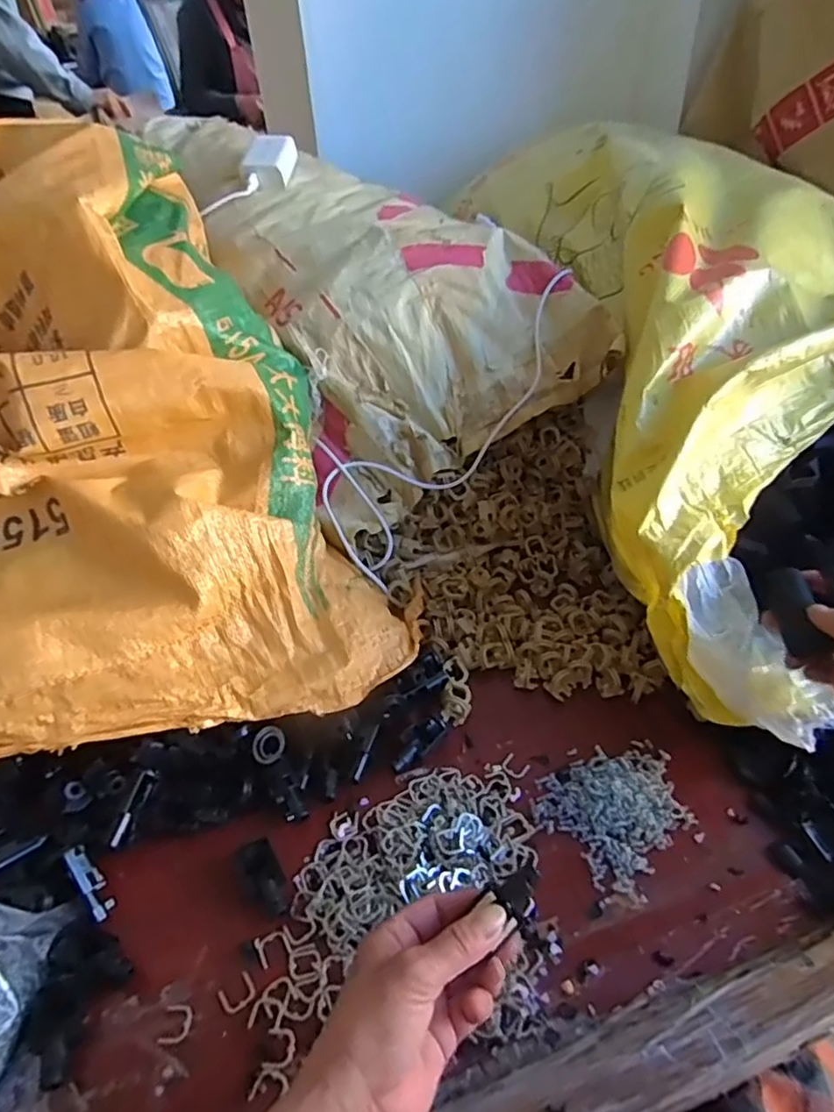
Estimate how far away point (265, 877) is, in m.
0.423
